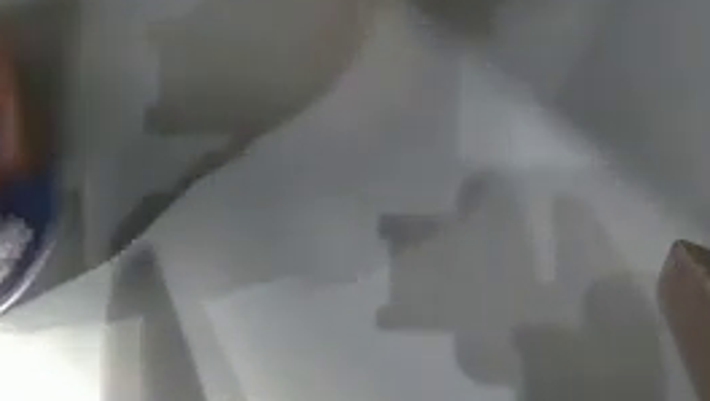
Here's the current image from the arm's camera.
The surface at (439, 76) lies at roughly 21.8 cm from the camera.
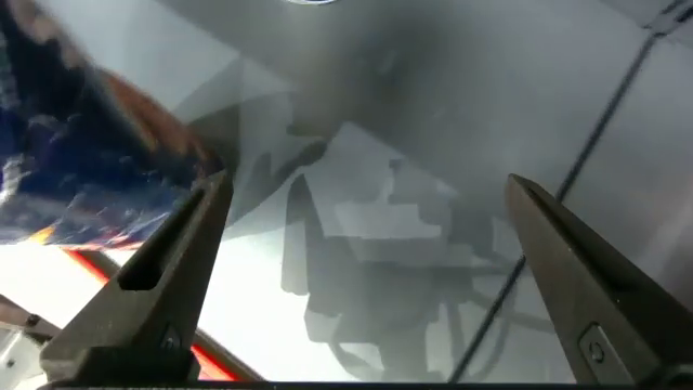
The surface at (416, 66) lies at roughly 22.9 cm from the camera.
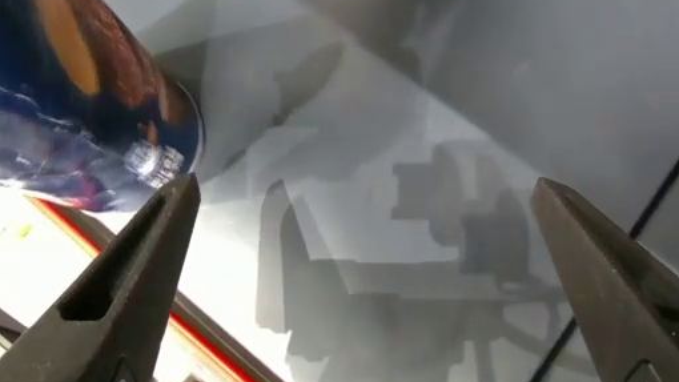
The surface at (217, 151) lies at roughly 20.3 cm from the camera.
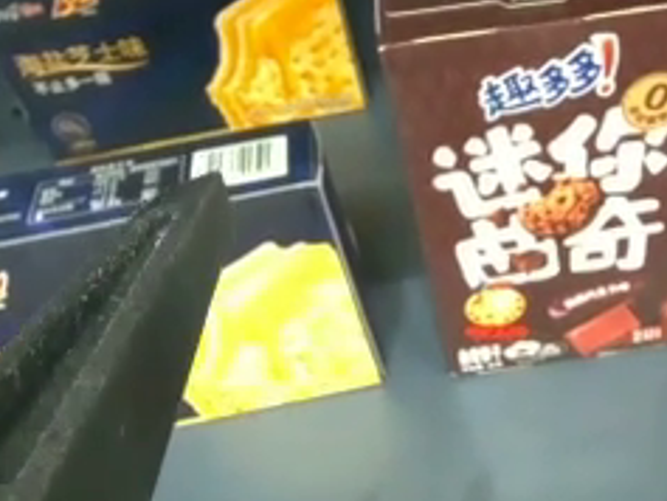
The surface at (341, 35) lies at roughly 46.3 cm from the camera.
